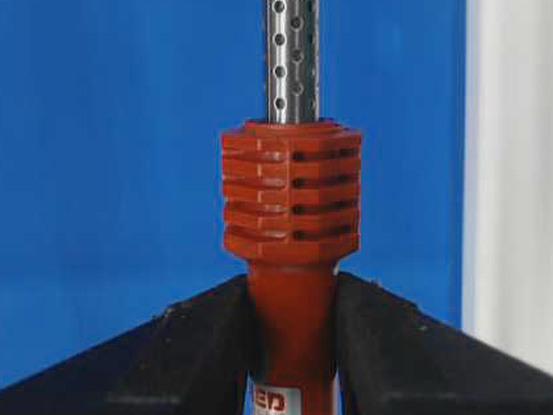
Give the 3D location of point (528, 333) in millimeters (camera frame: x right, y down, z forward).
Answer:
(94, 47, 314)

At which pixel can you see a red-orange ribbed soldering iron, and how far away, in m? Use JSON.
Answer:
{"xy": [291, 324], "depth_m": 0.148}

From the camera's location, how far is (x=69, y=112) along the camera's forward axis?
29.5 cm

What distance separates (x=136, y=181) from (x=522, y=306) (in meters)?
0.147

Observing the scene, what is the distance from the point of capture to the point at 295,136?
0.469 ft

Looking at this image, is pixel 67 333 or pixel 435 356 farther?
pixel 67 333

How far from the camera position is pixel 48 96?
0.964ft

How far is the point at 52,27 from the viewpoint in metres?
0.291

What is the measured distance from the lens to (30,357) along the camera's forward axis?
0.304 meters

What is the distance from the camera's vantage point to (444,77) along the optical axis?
0.995 feet

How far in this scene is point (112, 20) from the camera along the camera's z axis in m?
0.292

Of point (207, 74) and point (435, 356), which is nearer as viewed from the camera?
point (435, 356)

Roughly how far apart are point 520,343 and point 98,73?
180 mm

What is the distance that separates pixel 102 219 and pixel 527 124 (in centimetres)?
15.4

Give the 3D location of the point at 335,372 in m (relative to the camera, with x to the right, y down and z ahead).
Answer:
(0.011, 0.030, 0.153)

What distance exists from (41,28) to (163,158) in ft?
0.193

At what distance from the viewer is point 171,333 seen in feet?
0.361
